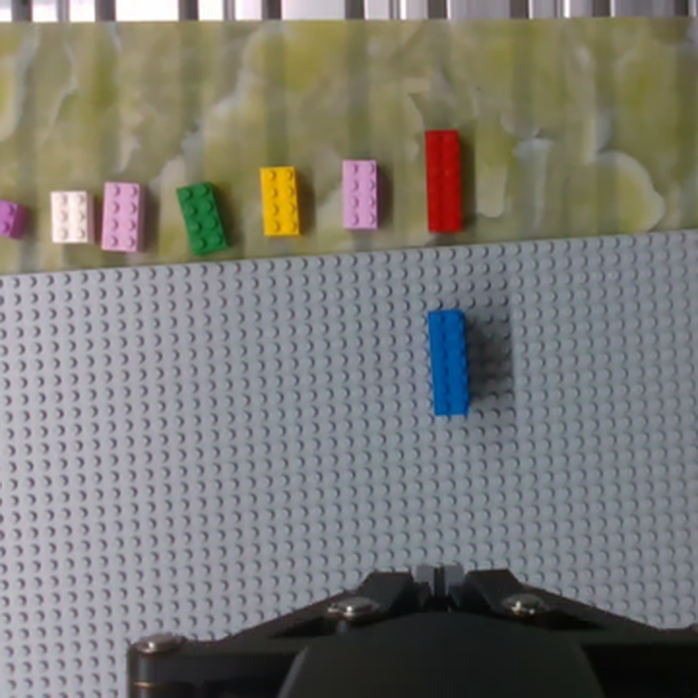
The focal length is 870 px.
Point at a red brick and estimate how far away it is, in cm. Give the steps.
Location: (444, 179)
Endpoints: (442, 130), (445, 231)
Size in the image = sqrt((445 - 442)^2 + (231 - 130)^2) = 101 px
Physical size: about 4.7 cm
Distance from the camera = focal length * physical size / size in the image = 870 * 4.7 / 101 = 40.5 cm
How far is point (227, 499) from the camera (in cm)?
41.5
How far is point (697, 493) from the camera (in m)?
0.420
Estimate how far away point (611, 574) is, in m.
0.419
